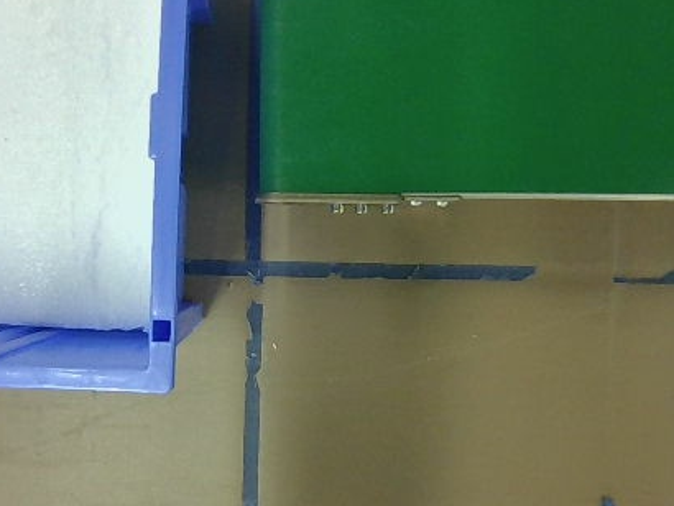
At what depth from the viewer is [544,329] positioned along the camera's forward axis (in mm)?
506

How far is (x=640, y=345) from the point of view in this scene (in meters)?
0.512

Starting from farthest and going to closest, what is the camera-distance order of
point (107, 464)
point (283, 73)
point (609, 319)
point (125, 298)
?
1. point (609, 319)
2. point (107, 464)
3. point (125, 298)
4. point (283, 73)

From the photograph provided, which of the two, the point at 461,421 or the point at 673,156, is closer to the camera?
the point at 673,156

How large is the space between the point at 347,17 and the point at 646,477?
1.164 ft

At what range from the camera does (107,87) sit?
450mm

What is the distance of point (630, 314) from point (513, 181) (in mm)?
150

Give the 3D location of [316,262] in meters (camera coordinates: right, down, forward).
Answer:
(-0.013, 0.006, 0.493)

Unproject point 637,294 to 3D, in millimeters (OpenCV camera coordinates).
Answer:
(198, 28, 512)

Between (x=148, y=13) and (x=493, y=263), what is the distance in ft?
0.867

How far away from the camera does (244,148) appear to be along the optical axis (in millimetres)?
490

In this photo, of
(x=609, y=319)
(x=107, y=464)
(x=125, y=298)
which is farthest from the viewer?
(x=609, y=319)

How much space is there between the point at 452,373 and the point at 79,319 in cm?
23.9

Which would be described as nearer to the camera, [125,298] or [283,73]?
[283,73]

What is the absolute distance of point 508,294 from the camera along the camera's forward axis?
50.4cm

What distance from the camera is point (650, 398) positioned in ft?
1.682

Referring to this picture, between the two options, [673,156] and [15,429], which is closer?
[673,156]

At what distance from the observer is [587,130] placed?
0.434m

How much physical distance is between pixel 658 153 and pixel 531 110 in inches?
2.97

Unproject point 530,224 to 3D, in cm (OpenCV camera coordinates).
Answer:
(12.6, -1.8, 50.6)

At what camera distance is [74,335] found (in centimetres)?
43.8

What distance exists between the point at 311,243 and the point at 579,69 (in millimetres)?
187

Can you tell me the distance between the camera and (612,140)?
0.435 meters
